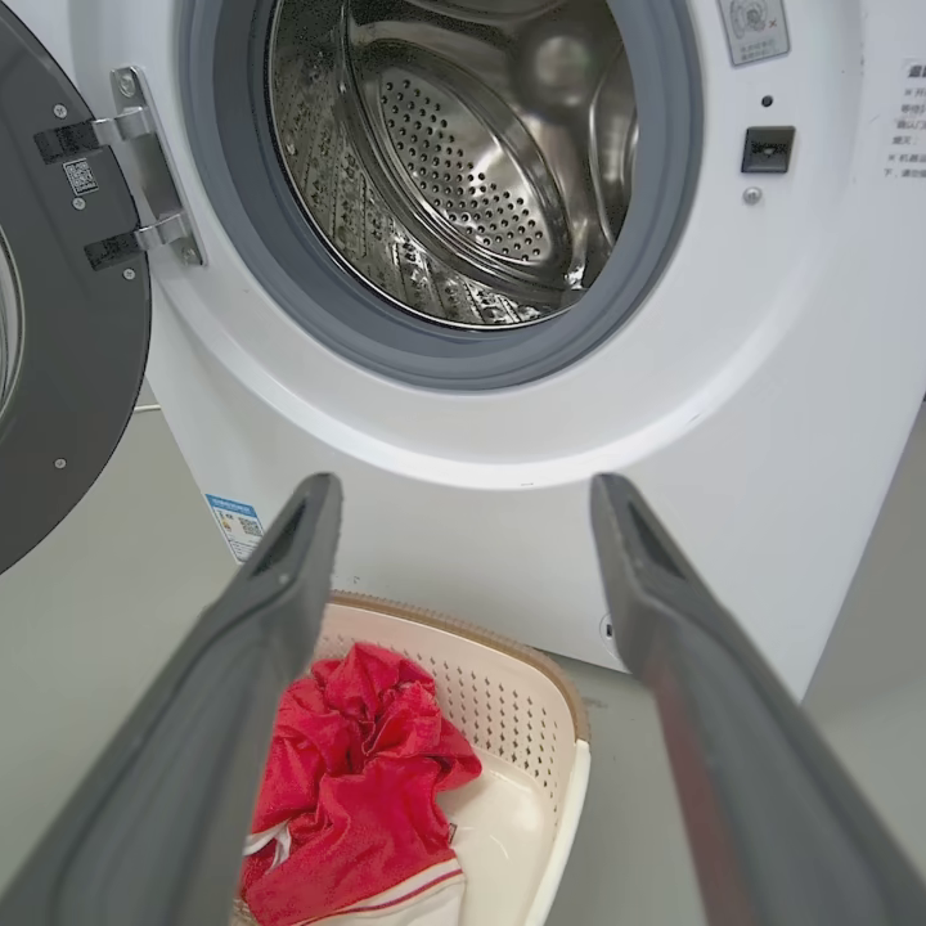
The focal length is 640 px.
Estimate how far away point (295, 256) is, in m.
0.508
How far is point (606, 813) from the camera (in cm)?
53.4
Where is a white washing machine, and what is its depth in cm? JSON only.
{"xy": [506, 246], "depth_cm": 79.8}
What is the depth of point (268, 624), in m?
0.083
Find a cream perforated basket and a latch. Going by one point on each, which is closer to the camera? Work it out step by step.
Cream perforated basket: pixel (506, 692), depth ≈ 52.0 cm
Latch: pixel (124, 133), depth ≈ 43.9 cm
Depths: 43.9 < 52.0
Answer: latch
